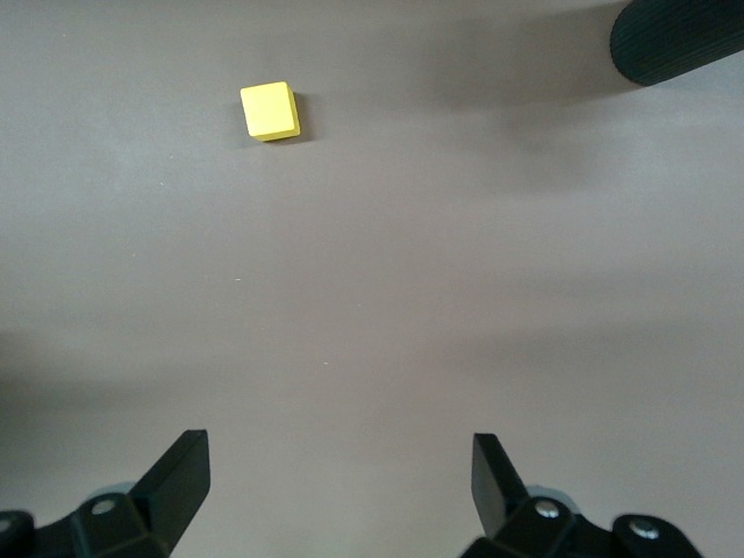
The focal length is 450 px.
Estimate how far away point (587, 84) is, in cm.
51.0
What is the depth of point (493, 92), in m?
0.513
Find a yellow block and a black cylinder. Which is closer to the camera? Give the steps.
Yellow block: at (267, 112), depth ≈ 47.1 cm
Black cylinder: at (681, 41), depth ≈ 39.6 cm
Depths: 39.6 < 47.1
Closer: black cylinder
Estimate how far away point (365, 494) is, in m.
0.618
